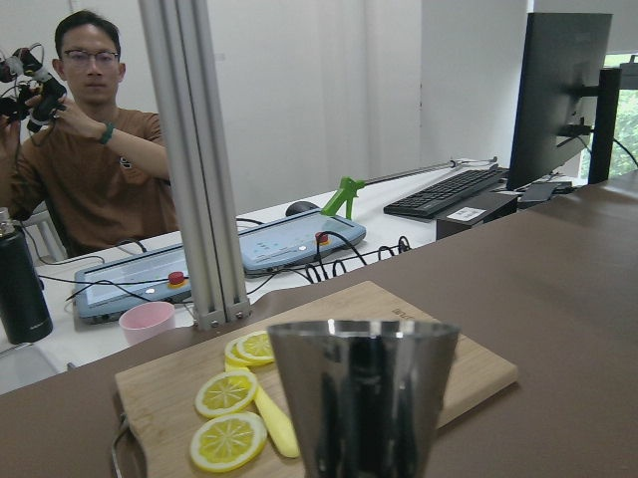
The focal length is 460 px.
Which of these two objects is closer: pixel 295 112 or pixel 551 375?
pixel 551 375

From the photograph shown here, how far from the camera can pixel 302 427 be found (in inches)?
5.36

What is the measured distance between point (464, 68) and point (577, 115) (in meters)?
1.466

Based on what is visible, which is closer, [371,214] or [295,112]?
[371,214]

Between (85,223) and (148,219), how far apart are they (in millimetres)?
182

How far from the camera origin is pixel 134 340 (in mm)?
644

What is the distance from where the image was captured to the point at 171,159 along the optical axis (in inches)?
19.48

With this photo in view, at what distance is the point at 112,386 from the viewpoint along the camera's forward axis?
1.604ft

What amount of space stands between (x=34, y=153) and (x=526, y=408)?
1.471 metres

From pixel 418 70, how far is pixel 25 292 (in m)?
1.987

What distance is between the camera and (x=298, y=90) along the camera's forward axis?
8.705 ft

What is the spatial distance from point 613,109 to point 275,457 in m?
0.999

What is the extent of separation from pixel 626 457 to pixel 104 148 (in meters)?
1.457

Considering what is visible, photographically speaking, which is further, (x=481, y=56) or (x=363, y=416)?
(x=481, y=56)

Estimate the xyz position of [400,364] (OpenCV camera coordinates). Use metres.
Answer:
(0.022, 0.034, 0.126)

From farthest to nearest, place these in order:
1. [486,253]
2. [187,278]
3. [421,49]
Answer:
[421,49]
[187,278]
[486,253]

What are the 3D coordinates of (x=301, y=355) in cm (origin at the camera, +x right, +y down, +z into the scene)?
(-0.5, 3.2, 13.1)

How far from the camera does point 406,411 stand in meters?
0.128

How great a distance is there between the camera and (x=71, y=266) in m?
1.076

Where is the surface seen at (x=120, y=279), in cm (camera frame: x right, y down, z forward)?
(-39.2, 7.4, 91.3)

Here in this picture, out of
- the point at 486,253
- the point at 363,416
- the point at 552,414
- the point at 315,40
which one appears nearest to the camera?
the point at 363,416

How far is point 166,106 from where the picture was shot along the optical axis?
0.476 metres

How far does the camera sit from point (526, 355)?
48.3 cm
